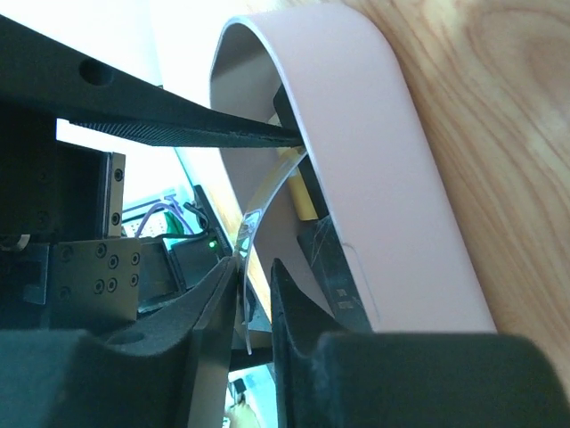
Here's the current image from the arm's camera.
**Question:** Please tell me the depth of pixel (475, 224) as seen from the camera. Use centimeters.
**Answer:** Pixel (475, 224) sits about 11.9 cm away.

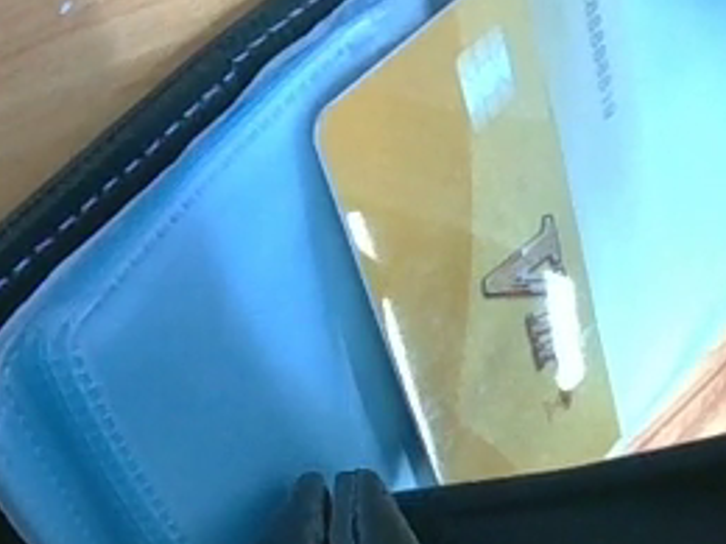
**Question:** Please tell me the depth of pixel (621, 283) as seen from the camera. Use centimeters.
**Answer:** Pixel (621, 283) sits about 18.0 cm away.

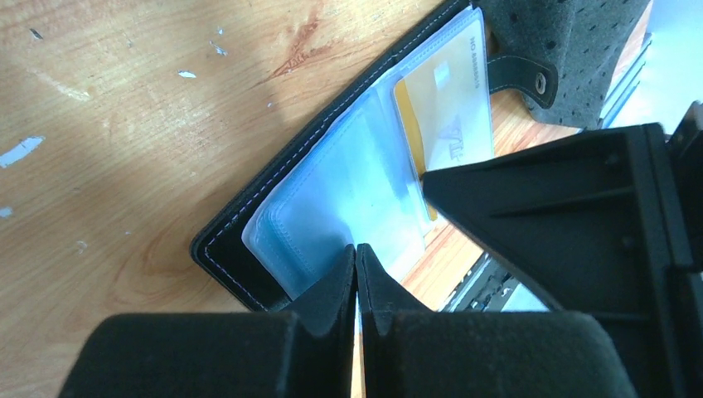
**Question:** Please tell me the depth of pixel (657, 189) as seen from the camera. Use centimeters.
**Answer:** Pixel (657, 189) sits about 10.7 cm away.

